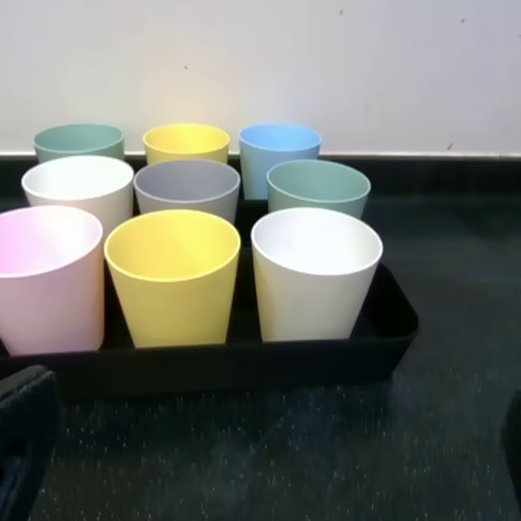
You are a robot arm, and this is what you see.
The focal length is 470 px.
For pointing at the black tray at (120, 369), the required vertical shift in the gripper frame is down.
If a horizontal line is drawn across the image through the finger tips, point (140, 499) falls below it.
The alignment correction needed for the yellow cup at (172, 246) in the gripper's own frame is 6.6 cm left and 5.0 cm down.
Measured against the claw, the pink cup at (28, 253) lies left.
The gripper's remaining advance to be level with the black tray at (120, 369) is 12.9 cm.
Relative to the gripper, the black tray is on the left.
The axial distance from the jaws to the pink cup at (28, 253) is 17.7 cm.
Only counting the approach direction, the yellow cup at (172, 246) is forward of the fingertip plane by 19.5 cm.
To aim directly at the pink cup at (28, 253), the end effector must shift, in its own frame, down.
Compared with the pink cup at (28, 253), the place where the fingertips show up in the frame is lower.
